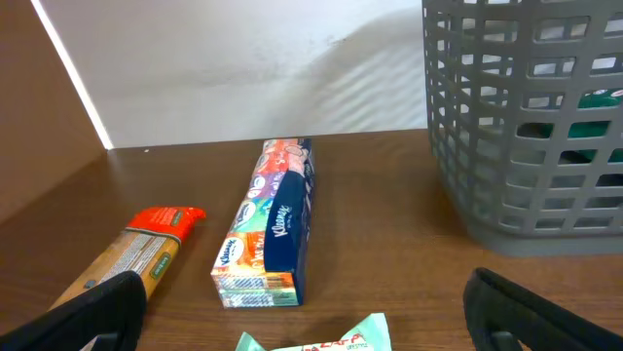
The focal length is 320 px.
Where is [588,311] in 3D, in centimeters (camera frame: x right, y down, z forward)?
(22.4, 10.9, 25.3)

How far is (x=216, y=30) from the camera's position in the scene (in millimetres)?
549

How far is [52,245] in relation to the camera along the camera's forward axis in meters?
0.414

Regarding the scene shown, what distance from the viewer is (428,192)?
0.418 metres

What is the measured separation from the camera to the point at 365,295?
29.2cm

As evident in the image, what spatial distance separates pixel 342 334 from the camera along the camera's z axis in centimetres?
26.1

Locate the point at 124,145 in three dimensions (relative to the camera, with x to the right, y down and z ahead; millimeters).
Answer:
(-409, -67, 683)

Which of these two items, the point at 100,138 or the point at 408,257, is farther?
the point at 100,138

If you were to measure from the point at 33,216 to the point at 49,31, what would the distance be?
33.6cm

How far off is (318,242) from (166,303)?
0.167m

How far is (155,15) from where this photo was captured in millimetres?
544

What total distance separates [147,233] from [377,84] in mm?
435

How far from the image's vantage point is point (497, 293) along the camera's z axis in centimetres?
8.3

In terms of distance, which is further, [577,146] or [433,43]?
[433,43]

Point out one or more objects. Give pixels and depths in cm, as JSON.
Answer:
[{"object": "long red pasta packet", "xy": [136, 255], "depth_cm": 32.6}, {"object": "tissue pack", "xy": [271, 226], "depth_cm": 30.3}]

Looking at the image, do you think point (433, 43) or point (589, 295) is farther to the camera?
point (433, 43)

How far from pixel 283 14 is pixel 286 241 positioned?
1.335 ft

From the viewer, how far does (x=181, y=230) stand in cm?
37.2
